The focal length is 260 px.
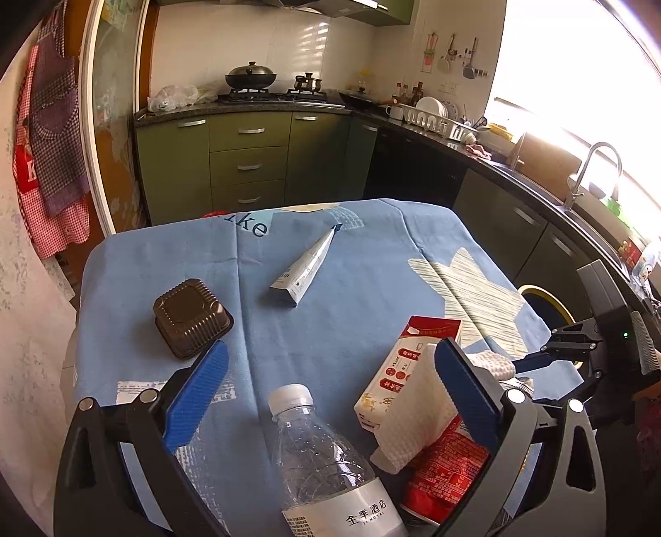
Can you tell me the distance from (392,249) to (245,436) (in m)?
0.31

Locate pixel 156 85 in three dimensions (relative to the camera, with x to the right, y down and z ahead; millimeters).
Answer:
(-1141, -1212, 1051)

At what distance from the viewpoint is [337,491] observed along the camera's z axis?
0.329 feet

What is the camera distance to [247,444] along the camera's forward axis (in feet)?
0.50

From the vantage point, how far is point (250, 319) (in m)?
0.24

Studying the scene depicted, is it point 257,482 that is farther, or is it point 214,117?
point 214,117

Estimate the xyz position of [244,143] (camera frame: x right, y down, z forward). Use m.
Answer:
(-0.475, -0.696, 1.236)

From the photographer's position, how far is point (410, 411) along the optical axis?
0.447 feet

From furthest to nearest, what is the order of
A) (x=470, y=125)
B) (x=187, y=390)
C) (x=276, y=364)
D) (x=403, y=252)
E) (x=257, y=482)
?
(x=470, y=125) > (x=403, y=252) > (x=276, y=364) > (x=257, y=482) > (x=187, y=390)

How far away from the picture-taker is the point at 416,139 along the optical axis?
1060mm

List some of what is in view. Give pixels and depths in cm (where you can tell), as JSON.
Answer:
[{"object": "clear bottle", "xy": [326, 463]}, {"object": "tube", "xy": [306, 264], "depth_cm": 27.9}, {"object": "brown tray", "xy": [192, 325], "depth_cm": 19.2}]

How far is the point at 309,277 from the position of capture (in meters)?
0.28

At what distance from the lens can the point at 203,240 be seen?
0.980ft

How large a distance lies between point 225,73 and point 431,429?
196.3 centimetres

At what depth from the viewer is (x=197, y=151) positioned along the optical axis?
112.5 centimetres

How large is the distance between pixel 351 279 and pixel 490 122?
1.53 metres

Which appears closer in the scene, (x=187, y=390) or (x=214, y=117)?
(x=187, y=390)

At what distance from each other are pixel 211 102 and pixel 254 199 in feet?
2.32
